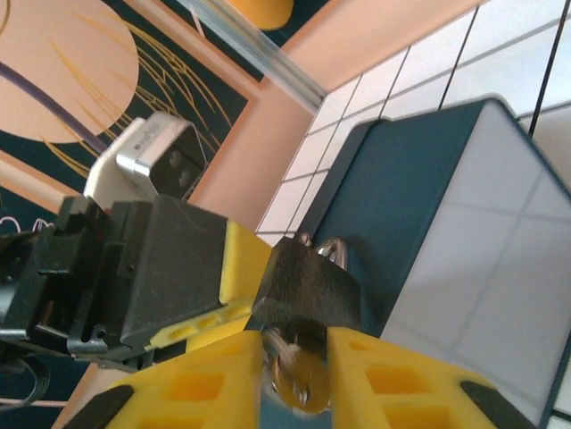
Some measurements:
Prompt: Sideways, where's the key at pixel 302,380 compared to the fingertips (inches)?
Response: Should be 0.1 inches to the right.

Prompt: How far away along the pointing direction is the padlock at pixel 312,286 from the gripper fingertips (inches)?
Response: 0.5 inches in the pointing direction.

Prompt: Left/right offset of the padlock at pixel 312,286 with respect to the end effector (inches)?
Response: My estimate is 0.2 inches to the right.

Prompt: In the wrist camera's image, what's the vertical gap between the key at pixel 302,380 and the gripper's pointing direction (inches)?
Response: Jog 0.2 inches down.

